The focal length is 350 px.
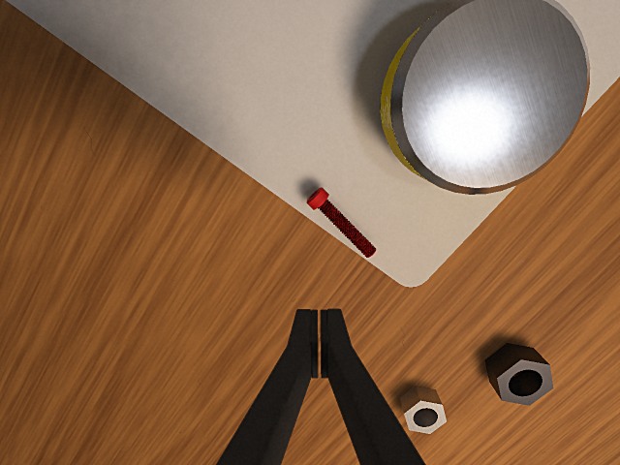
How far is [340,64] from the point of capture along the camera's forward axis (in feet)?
0.577

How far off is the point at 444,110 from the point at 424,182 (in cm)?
5.1

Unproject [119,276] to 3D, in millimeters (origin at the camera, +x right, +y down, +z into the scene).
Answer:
(-119, 28, 216)

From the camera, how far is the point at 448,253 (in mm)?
207

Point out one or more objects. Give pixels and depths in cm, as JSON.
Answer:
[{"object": "nut", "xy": [425, 416], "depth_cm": 24.0}, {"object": "can", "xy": [485, 93], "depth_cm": 14.6}, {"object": "bolt", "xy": [340, 221], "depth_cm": 19.2}]

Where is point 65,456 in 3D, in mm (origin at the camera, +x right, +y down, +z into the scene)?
(-188, 172, 265)

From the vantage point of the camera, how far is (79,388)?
24.4 cm

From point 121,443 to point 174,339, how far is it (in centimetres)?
10.6

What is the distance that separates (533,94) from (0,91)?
26.2 centimetres

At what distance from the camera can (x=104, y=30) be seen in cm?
17.3

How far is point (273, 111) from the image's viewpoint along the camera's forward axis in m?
0.183

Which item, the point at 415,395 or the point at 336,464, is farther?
the point at 336,464

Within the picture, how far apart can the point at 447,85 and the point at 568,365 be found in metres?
0.208

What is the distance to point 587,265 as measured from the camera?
208mm

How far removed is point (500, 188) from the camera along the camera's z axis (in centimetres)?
16.1

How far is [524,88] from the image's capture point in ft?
0.478

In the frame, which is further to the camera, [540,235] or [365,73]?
[540,235]
